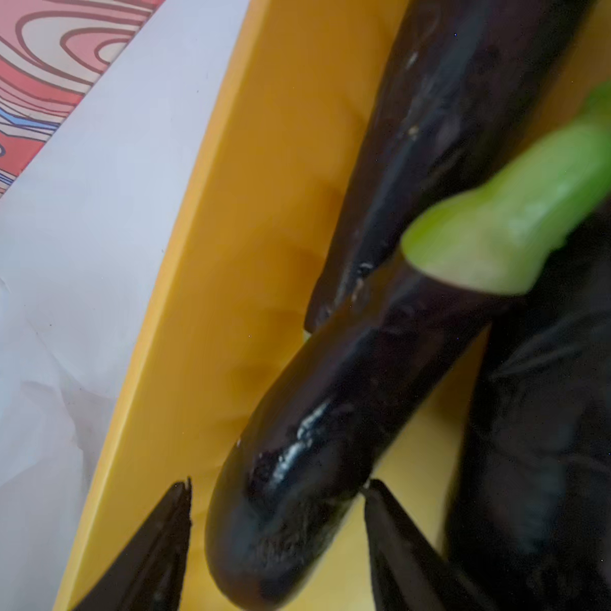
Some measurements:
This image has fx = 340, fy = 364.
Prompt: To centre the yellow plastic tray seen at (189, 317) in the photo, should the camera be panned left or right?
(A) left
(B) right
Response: (A) left

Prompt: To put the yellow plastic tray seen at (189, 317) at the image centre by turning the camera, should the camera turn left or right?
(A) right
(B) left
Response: (B) left

